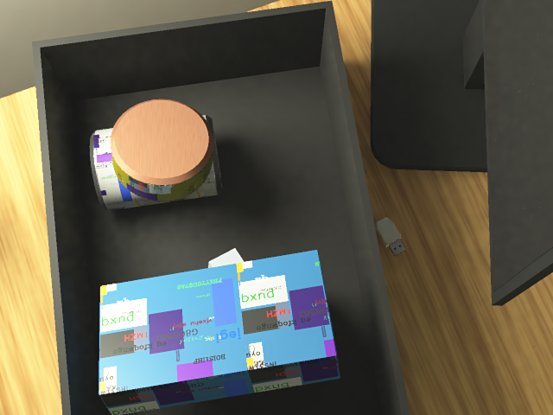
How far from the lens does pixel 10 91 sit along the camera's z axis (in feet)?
3.969

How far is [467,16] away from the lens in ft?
2.847

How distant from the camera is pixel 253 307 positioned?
66.7cm

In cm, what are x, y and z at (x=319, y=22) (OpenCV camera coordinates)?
(3.8, -16.4, 77.3)

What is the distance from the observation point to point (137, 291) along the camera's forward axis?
689 mm

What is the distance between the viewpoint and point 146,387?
636mm

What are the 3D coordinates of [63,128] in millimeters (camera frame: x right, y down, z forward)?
(-194, -72, 790)

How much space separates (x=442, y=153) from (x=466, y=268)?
11.2cm

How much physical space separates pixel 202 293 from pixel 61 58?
0.252 meters

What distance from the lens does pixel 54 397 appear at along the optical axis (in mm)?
776

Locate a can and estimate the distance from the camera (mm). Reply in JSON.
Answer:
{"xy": [162, 150], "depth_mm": 711}

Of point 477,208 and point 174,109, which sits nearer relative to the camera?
point 174,109

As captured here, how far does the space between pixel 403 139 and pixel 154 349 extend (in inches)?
12.88

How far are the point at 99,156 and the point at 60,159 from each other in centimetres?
3.4

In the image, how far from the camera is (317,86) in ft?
2.804

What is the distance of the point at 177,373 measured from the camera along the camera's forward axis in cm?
63.9

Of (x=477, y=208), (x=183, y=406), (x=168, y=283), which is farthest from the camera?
(x=477, y=208)

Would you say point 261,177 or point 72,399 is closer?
point 72,399
